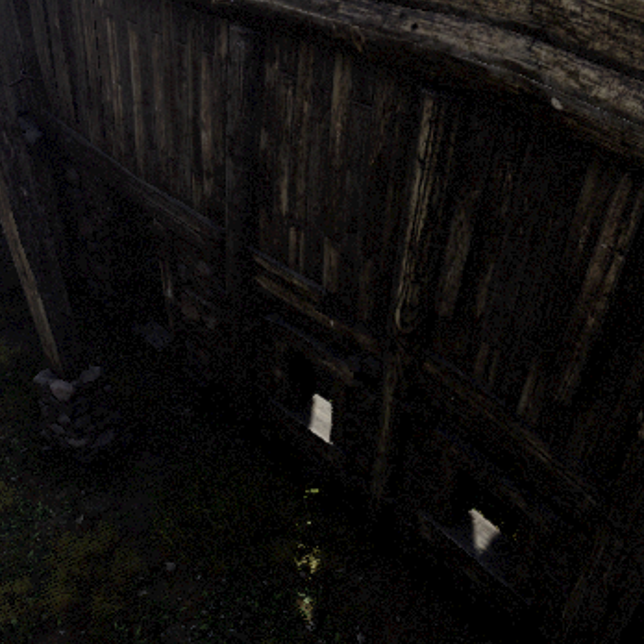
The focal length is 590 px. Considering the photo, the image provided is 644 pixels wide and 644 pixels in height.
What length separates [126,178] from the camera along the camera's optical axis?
27.8ft

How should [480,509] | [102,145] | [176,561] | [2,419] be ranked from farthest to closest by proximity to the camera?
[102,145] > [2,419] > [480,509] > [176,561]

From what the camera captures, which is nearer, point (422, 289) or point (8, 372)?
point (422, 289)

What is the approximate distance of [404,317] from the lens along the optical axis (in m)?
5.20

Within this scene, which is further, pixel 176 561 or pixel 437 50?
pixel 176 561

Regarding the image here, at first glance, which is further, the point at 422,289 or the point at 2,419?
the point at 2,419

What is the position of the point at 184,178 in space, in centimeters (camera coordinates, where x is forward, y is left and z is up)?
(750, 154, 160)

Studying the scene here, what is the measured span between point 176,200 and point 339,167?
2.98m

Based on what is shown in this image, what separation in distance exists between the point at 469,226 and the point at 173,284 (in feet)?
16.6

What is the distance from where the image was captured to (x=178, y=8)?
6654 mm

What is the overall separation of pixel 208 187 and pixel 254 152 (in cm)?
107

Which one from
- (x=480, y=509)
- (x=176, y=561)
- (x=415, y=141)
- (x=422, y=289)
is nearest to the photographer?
(x=415, y=141)

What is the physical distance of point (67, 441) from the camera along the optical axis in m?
7.28

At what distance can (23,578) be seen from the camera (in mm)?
6065

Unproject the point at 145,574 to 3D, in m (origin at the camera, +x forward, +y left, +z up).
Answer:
(6.19, 1.82, -2.68)

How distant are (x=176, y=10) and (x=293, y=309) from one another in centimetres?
316

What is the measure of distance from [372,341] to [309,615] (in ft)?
9.34

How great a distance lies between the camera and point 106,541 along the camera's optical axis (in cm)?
635

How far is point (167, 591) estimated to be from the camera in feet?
19.9

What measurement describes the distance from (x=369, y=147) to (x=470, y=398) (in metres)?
2.26

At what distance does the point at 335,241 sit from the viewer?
579 centimetres

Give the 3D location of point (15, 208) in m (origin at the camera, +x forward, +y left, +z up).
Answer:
(6.04, 2.73, 0.97)

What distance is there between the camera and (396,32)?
4.50m
